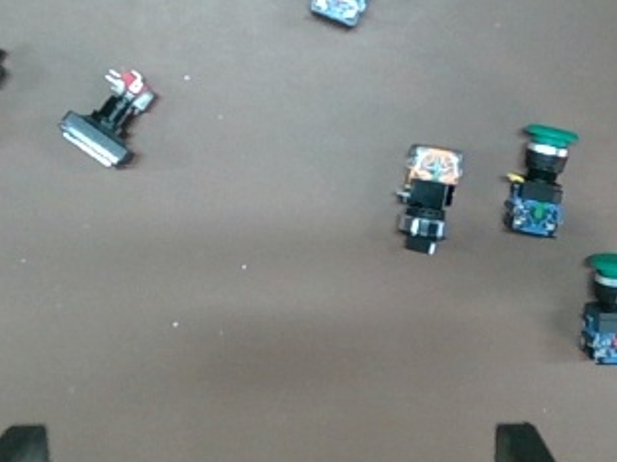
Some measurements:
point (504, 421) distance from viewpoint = 602 millimetres.
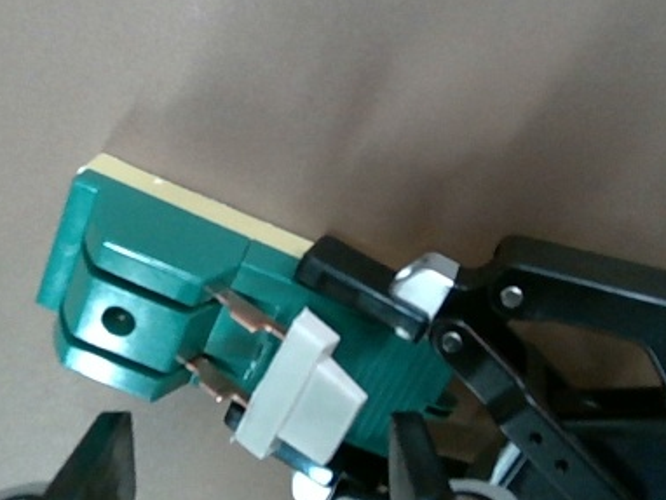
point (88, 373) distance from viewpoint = 177 millimetres.
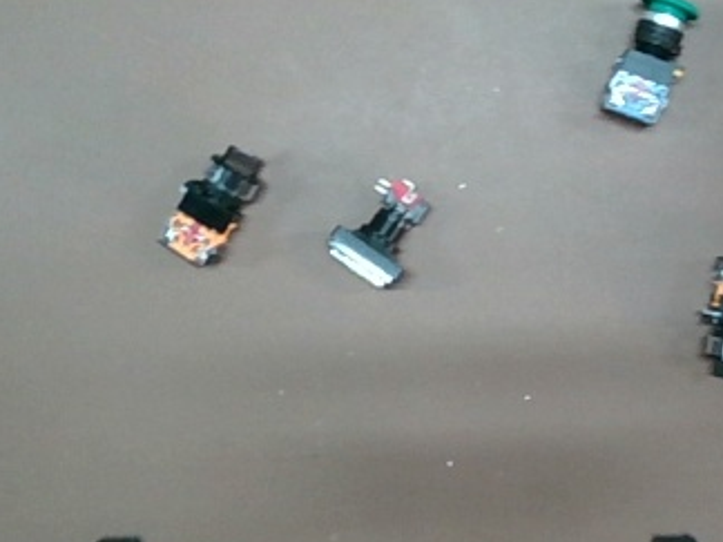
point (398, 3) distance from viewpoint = 557 millimetres.
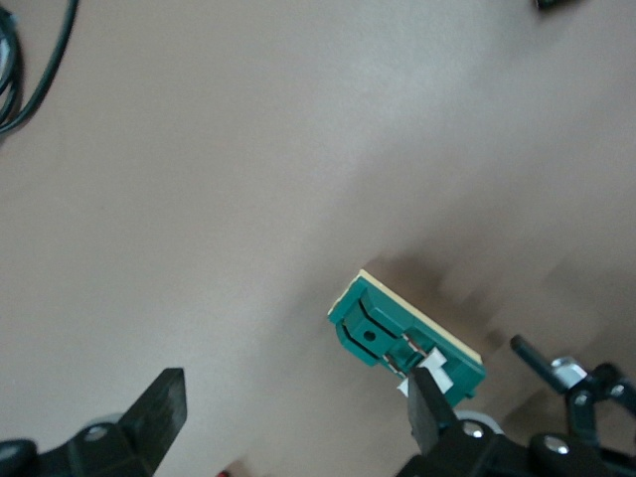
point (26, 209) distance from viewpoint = 365 millimetres.
